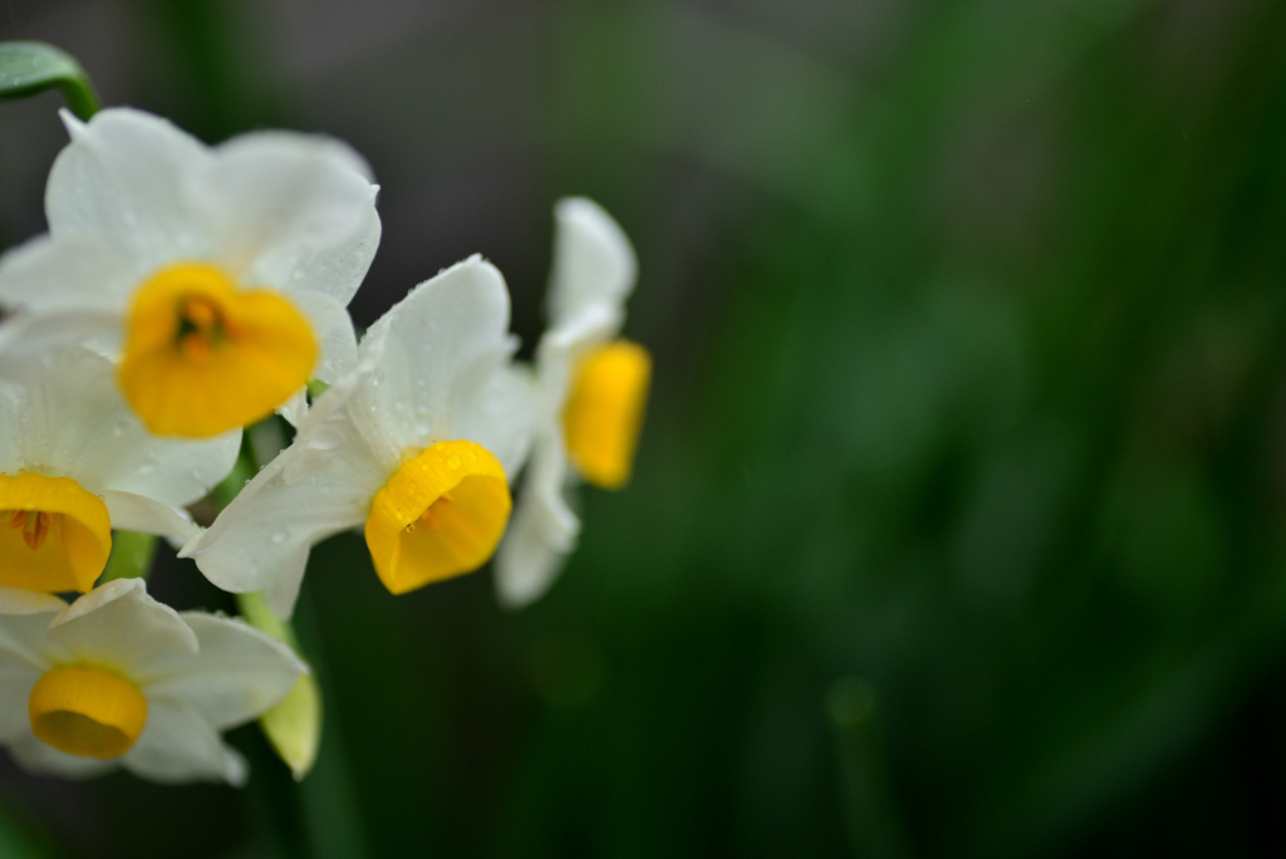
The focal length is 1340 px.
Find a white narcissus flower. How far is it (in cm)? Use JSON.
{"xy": [577, 394], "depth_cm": 11.8}
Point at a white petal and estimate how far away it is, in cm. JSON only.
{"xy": [298, 501], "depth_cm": 8.6}
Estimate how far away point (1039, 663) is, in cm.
15.1
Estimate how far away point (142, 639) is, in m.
0.086
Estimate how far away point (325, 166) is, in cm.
7.0
